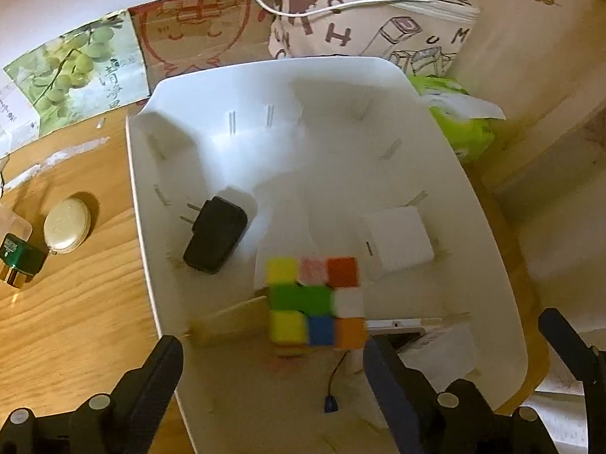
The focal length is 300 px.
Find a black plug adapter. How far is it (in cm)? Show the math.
Location: (216, 234)
Endpoints: (192, 266), (225, 199)
Size in pixels = √((225 - 192)² + (266 - 199)²) = 75 px
Physical size ≈ 6.0 cm
Depth = focal length · physical size / size in pixels = 300 · 6.0 / 75 = 24.0 cm
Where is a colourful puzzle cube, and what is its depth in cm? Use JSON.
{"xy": [314, 302], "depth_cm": 17.7}
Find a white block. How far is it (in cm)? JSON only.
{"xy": [398, 242], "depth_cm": 23.8}
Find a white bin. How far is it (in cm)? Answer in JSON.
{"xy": [491, 247], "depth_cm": 18.7}
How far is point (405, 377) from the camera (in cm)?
8.3
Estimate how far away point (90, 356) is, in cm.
22.2
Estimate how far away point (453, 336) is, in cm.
18.7
